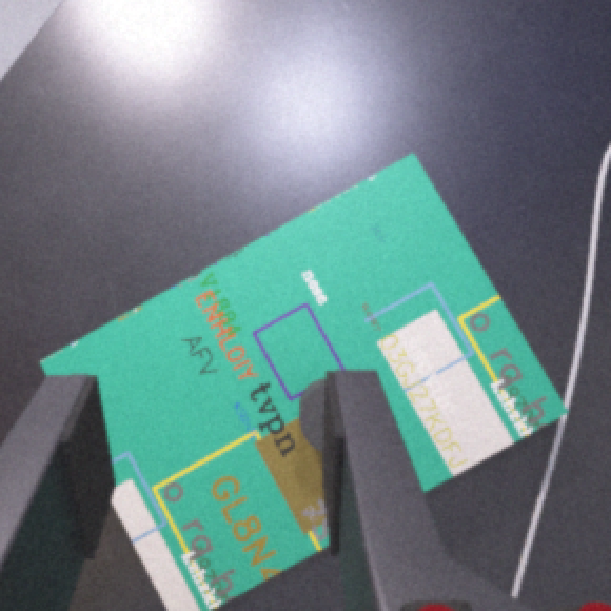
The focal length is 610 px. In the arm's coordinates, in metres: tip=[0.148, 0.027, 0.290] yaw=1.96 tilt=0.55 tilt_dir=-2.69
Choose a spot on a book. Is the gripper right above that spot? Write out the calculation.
Book: pixel (253, 359)
Spot straight below the gripper: (270, 379)
Error right in the picture ≈ -0.009 m
Error up in the picture ≈ 0.010 m
Picture right, in the arm's axes = (cos(yaw), sin(yaw)) = (cos(1.96), sin(1.96)) = (-0.379, 0.925)
Picture up, in the arm's axes = (-sin(yaw), cos(yaw)) = (-0.925, -0.379)
Move = error right × picture right + error up × picture up = -0.009 × (-0.379, 0.925) + 0.010 × (-0.925, -0.379) = (-0.006, -0.012) m
New position = tip + move = (0.148, 0.027) + (-0.006, -0.012) = (0.142, 0.015) m
Distance to move = √((-0.006)² + (-0.012)²) = 0.013 m
Lined up (within 0.02 m)? 0.013 < 0.02, so yes
